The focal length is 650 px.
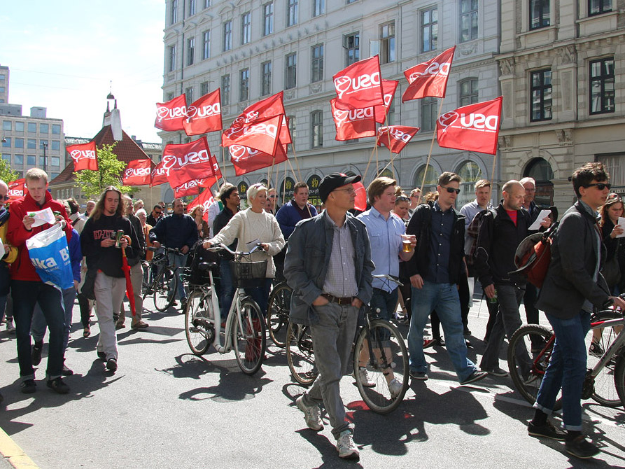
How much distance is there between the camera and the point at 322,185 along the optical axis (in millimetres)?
4568

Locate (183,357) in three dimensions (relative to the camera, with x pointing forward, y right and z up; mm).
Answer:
(7624, -1464, -1400)

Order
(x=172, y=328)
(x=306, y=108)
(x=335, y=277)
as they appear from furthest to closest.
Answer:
(x=306, y=108)
(x=172, y=328)
(x=335, y=277)

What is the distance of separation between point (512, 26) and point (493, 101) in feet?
46.0

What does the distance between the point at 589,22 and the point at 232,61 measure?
75.7 ft

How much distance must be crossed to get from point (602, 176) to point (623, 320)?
1051mm

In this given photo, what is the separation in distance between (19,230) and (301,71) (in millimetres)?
29210

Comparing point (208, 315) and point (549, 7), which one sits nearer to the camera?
point (208, 315)

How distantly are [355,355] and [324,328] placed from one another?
0.90 metres

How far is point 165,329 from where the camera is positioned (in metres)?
9.63

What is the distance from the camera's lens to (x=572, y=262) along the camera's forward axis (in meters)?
4.10

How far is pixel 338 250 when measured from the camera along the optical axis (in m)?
4.54

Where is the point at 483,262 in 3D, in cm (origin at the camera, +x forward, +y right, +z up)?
(605, 161, -26)

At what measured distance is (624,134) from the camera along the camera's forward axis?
2051cm

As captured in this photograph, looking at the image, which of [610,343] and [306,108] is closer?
[610,343]

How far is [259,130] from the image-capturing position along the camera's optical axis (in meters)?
13.4

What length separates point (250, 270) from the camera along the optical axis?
21.5ft

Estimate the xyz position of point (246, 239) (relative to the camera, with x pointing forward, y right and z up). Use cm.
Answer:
(740, -73, -6)

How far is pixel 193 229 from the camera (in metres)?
11.6

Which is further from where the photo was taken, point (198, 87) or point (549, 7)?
point (198, 87)

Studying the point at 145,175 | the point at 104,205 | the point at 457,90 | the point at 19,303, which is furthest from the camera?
the point at 457,90

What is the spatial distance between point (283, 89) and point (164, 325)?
26790 mm

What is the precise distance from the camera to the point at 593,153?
21.4 meters
